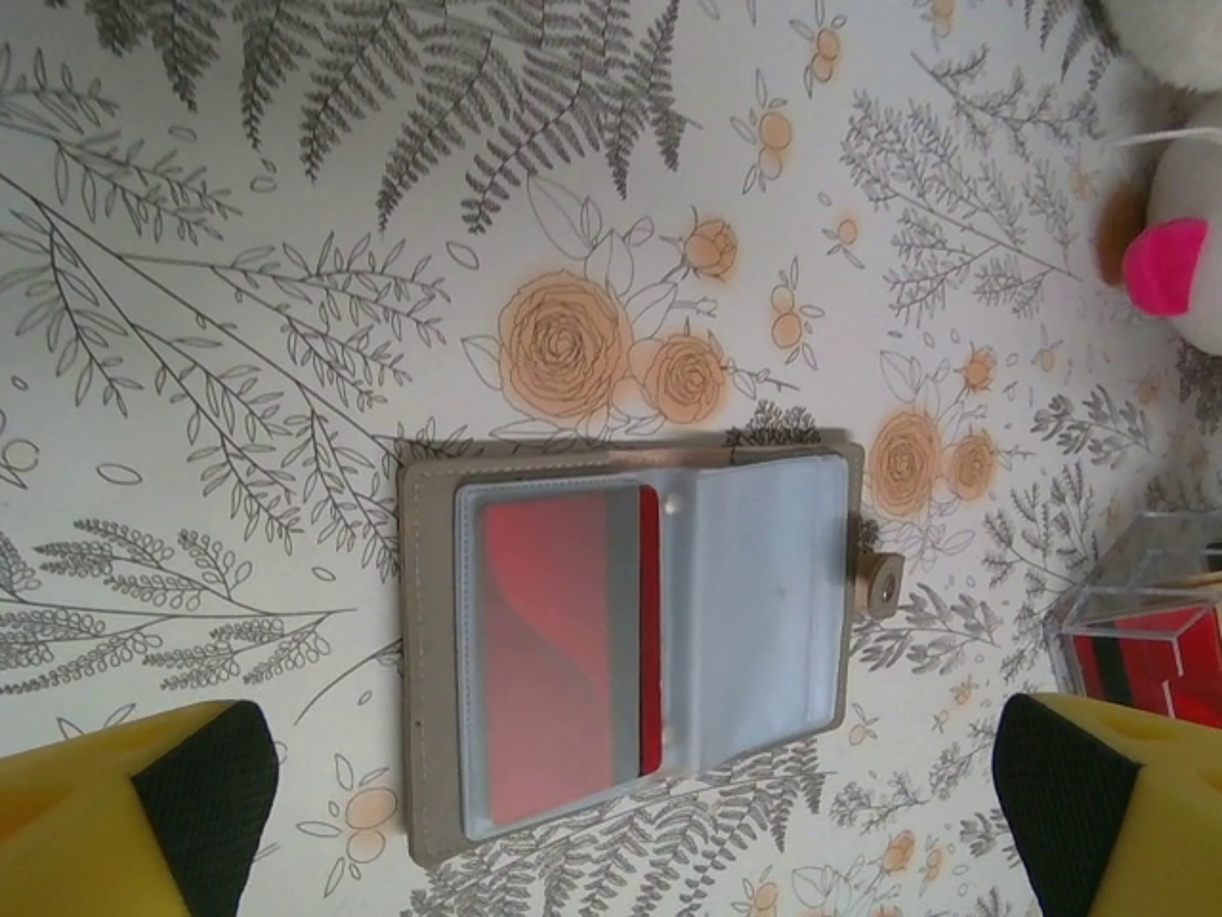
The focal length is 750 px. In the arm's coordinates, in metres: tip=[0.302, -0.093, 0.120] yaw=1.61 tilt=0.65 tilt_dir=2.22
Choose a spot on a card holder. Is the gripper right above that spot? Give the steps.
Card holder: at (430, 648)
Going straight down, the gripper lands at: (407, 570)
Gap right in the image ≈ 0.005 m
Gap up in the image ≈ -0.021 m
Image right, in the arm's axes = (cos(yaw), sin(yaw)) = (cos(1.61), sin(1.61)) = (-0.039, 0.999)
Image up, in the arm's axes = (-sin(yaw), cos(yaw)) = (-0.999, -0.039)
Move = gap right × image right + gap up × image up = 0.005 × (-0.039, 0.999) + (-0.021) × (-0.999, -0.039) = (0.021, 0.006) m
Goal = tip + move = (0.302, -0.093) + (0.021, 0.006) = (0.323, -0.087) m
Length of the move = √(0.021² + 0.006²) = 0.022 m
Lined up (within 0.02 m)? 0.022 ≥ 0.02, so no
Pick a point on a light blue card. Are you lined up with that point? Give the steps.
Light blue card: at (768, 612)
Going straight down, the gripper lands at: (407, 570)
Gap right in the image ≈ 0.108 m
Gap up in the image ≈ -0.027 m
Image right, in the arm's axes = (cos(yaw), sin(yaw)) = (cos(1.61), sin(1.61)) = (-0.039, 0.999)
Image up, in the arm's axes = (-sin(yaw), cos(yaw)) = (-0.999, -0.039)
Move = gap right × image right + gap up × image up = 0.108 × (-0.039, 0.999) + (-0.027) × (-0.999, -0.039) = (0.023, 0.109) m
Goal = tip + move = (0.302, -0.093) + (0.023, 0.109) = (0.325, 0.016) m
Length of the move = √(0.023² + 0.109²) = 0.111 m
Lined up (within 0.02 m)? 0.111 ≥ 0.02, so no
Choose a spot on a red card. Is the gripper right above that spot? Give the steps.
Red card: at (564, 660)
Going straight down, the gripper lands at: (407, 570)
Gap right in the image ≈ 0.040 m
Gap up in the image ≈ -0.030 m
Image right, in the arm's axes = (cos(yaw), sin(yaw)) = (cos(1.61), sin(1.61)) = (-0.039, 0.999)
Image up, in the arm's axes = (-sin(yaw), cos(yaw)) = (-0.999, -0.039)
Move = gap right × image right + gap up × image up = 0.040 × (-0.039, 0.999) + (-0.030) × (-0.999, -0.039) = (0.028, 0.041) m
Goal = tip + move = (0.302, -0.093) + (0.028, 0.041) = (0.330, -0.052) m
Length of the move = √(0.028² + 0.041²) = 0.050 m
Lined up (within 0.02 m)? 0.050 ≥ 0.02, so no
